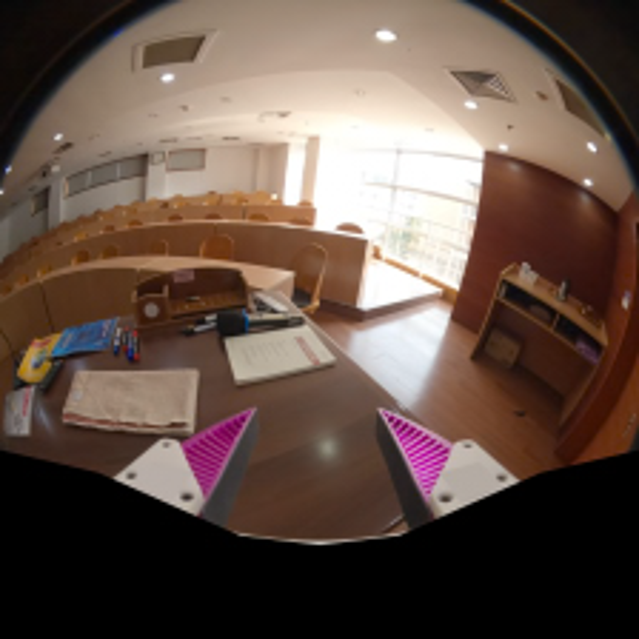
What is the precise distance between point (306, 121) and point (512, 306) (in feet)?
12.983

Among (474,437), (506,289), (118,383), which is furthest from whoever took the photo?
(506,289)

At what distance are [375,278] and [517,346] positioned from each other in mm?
2437

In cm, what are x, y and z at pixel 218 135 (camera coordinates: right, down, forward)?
(-223.0, -402.0, 400.2)

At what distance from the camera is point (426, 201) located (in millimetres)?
3747

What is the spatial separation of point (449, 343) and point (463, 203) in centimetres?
234.4

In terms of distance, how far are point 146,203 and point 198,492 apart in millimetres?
6068

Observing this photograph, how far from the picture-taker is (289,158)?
5.551 metres

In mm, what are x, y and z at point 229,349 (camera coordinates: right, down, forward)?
(-232, 80, 613)

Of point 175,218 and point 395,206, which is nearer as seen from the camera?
point 175,218

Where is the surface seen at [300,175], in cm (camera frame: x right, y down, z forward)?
(-50.3, -382.9, 589.8)

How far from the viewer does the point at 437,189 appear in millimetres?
3471

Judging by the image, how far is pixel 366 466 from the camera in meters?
0.376

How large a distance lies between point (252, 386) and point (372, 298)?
111.82 inches

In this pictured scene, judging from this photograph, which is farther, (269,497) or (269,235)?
(269,235)

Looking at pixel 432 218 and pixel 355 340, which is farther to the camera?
pixel 432 218

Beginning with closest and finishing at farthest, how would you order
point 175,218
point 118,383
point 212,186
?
point 118,383 < point 175,218 < point 212,186

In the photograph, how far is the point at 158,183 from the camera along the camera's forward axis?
4901mm

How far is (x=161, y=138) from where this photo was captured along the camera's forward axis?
3.283 metres

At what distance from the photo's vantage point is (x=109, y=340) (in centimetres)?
55.4

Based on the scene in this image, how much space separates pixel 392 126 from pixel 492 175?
5.335 feet

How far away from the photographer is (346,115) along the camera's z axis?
2.618 meters

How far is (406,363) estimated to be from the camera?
2.265 metres
